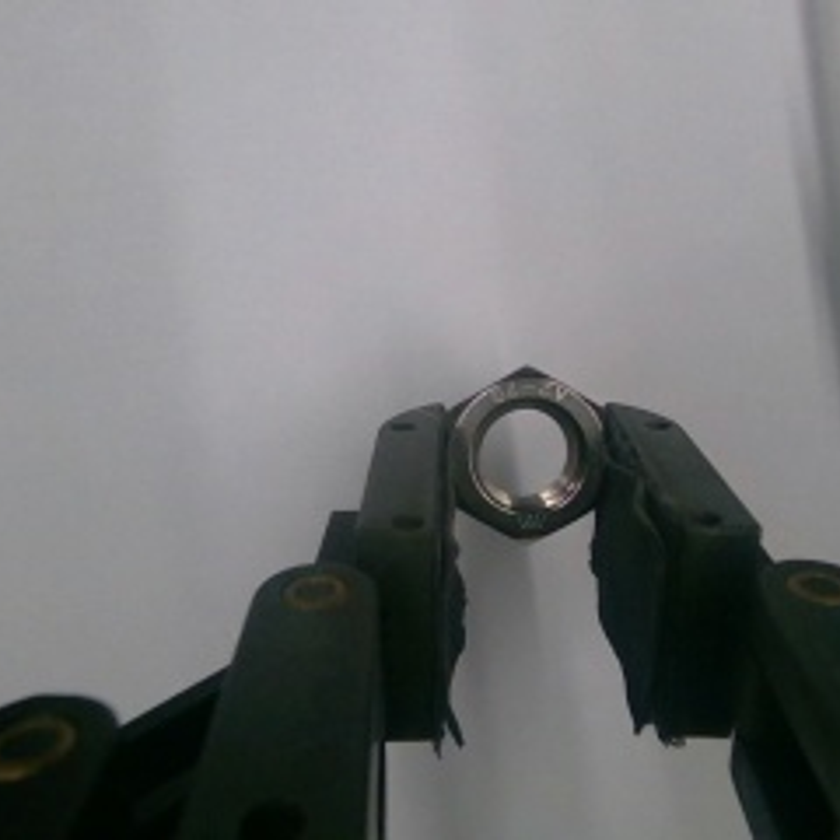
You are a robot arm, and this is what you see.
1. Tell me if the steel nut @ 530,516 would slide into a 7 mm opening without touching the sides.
no
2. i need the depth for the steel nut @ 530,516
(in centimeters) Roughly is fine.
about 9 cm
